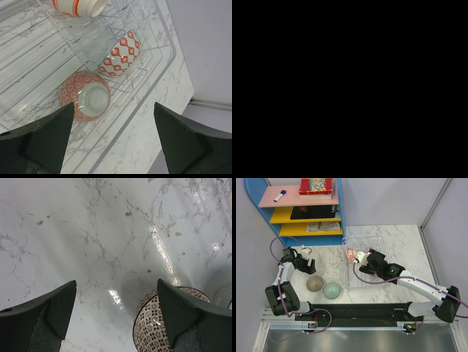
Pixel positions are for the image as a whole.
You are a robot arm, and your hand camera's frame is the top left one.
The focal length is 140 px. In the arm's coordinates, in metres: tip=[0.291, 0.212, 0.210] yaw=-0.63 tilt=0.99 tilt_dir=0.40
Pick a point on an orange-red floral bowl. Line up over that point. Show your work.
Orange-red floral bowl: at (86, 97)
Where the gripper would land: (64, 94)
Gap right in the picture ≈ 0.031 m
Gap up in the picture ≈ -0.006 m
Picture right, in the arm's axes = (cos(yaw), sin(yaw)) = (cos(-0.63), sin(-0.63)) = (0.808, -0.589)
Picture up, in the arm's axes = (-sin(yaw), cos(yaw)) = (0.589, 0.808)
Move = gap right · picture right + gap up · picture up = 0.031 · (0.808, -0.589) + (-0.006) · (0.589, 0.808) = (0.022, -0.023) m
Goal = tip + move = (0.291, 0.212) + (0.022, -0.023) = (0.313, 0.189) m
Distance to move = √(0.022² + (-0.023)²) = 0.032 m
Lined up before moving (within 0.02 m)? 0.032 ≥ 0.02, so no
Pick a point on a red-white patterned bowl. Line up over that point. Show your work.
Red-white patterned bowl: at (121, 54)
Where the gripper would land: (64, 94)
Gap right in the picture ≈ 0.081 m
Gap up in the picture ≈ 0.073 m
Picture right, in the arm's axes = (cos(yaw), sin(yaw)) = (cos(-0.63), sin(-0.63)) = (0.808, -0.589)
Picture up, in the arm's axes = (-sin(yaw), cos(yaw)) = (0.589, 0.808)
Move = gap right · picture right + gap up · picture up = 0.081 · (0.808, -0.589) + 0.073 · (0.589, 0.808) = (0.108, 0.011) m
Goal = tip + move = (0.291, 0.212) + (0.108, 0.011) = (0.399, 0.223) m
Distance to move = √(0.108² + 0.011²) = 0.109 m
Lined up before moving (within 0.02 m)? 0.109 ≥ 0.02, so no
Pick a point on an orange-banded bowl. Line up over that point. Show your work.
Orange-banded bowl: at (77, 7)
Where the gripper would land: (64, 94)
Gap right in the picture ≈ 0.008 m
Gap up in the picture ≈ 0.143 m
Picture right, in the arm's axes = (cos(yaw), sin(yaw)) = (cos(-0.63), sin(-0.63)) = (0.808, -0.589)
Picture up, in the arm's axes = (-sin(yaw), cos(yaw)) = (0.589, 0.808)
Move = gap right · picture right + gap up · picture up = 0.008 · (0.808, -0.589) + 0.143 · (0.589, 0.808) = (0.091, 0.111) m
Goal = tip + move = (0.291, 0.212) + (0.091, 0.111) = (0.382, 0.323) m
Distance to move = √(0.091² + 0.111²) = 0.144 m
Lined up before moving (within 0.02 m)? 0.144 ≥ 0.02, so no
